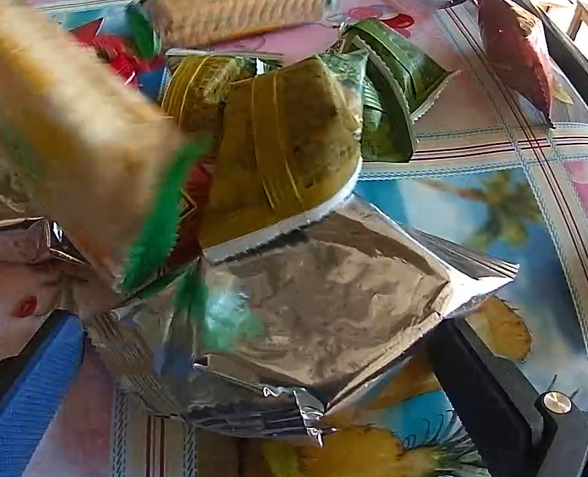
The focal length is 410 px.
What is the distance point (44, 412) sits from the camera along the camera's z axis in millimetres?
81

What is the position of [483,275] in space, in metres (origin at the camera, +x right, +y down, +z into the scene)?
(0.051, 0.011, 0.104)

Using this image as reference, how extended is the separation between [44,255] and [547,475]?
146 millimetres

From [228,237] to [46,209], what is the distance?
52mm

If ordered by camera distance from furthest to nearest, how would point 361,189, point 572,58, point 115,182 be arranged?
1. point 572,58
2. point 361,189
3. point 115,182

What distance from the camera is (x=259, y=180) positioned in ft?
0.353

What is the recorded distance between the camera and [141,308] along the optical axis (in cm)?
10.2

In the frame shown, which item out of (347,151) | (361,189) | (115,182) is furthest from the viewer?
(361,189)

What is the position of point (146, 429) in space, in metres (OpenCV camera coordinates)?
(-0.039, 0.054, 0.100)

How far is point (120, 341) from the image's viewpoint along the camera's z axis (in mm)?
101

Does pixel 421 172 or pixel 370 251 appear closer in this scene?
pixel 370 251

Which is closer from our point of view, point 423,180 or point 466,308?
point 466,308

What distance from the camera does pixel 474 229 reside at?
0.451ft

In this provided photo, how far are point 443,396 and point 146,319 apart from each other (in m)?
0.086

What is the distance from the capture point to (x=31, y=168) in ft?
0.296

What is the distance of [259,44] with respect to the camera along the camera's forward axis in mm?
189

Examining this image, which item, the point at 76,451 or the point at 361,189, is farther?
the point at 361,189

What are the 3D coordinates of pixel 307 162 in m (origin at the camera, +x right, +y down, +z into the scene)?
(0.004, -0.020, 0.106)

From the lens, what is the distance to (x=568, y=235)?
0.133 m

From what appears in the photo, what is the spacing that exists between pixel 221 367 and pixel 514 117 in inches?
6.27

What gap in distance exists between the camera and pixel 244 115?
0.372ft

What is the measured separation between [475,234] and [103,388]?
130 mm

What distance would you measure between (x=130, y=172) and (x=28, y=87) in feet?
0.116
